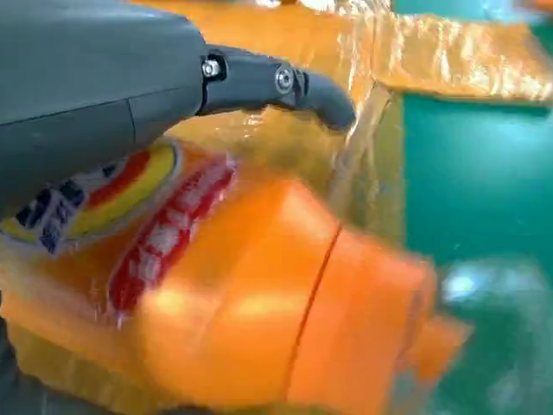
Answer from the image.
<question>what is distance of the point at [372, 36] to the camera
I need it in millimeters. Number only.</question>
<answer>228</answer>
<question>Given the point at [497, 153] and the point at [386, 35], return the one farther from the camera.</question>
<answer>point at [386, 35]</answer>
<question>What's the z-distance of the point at [510, 54] from the camera, in millimeters? Number only.</question>
<answer>218</answer>
<question>From where this photo was taken, how far away is the point at [468, 152], in millimeters? Number only.</question>
<answer>176</answer>
<question>Give me the range from the camera to the point at [543, 92]. I need it in millimeters. Number only.</question>
<answer>199</answer>
